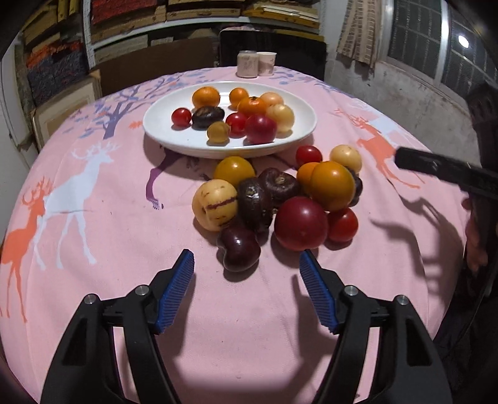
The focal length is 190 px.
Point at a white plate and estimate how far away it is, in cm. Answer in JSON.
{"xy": [299, 106], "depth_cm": 28.4}
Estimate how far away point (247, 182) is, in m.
0.140
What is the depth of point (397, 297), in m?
0.061
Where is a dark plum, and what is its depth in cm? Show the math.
Location: (239, 251)
Edge pixels: (236, 223), (244, 271)
Apparent span = sqrt((244 - 236)**2 + (271 - 223)**2) = 49 px
Physical span ~ 3.4 cm
Distance from the camera = focal length * physical span / apparent span = 190 * 3.4 / 49 = 13.2 cm
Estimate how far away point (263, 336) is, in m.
0.101
